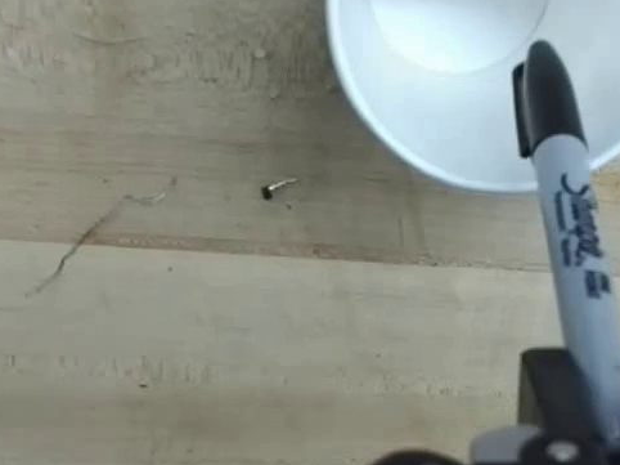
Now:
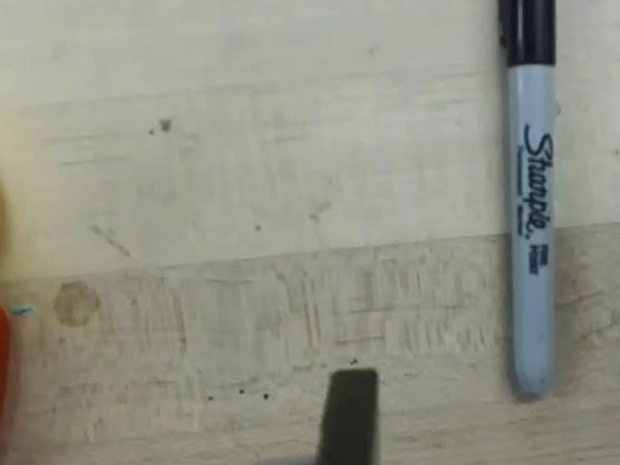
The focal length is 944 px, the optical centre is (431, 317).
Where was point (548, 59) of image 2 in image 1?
out of view
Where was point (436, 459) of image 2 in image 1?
out of view
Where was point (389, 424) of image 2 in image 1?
out of view
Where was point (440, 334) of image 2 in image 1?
[5, 48]
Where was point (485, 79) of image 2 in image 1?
out of view
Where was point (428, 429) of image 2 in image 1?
out of view
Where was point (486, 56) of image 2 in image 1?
out of view
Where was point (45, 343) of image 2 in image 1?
out of view
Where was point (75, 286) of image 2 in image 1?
out of view
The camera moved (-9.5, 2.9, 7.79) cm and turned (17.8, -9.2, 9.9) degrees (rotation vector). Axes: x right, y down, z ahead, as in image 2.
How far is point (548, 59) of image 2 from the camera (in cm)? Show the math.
Same point in image 1: out of view, so can't triangulate
Depth by eye ~ 24.7 cm
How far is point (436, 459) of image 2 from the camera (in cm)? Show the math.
Same point in image 1: out of view, so can't triangulate
Depth by eye ~ 26.3 cm
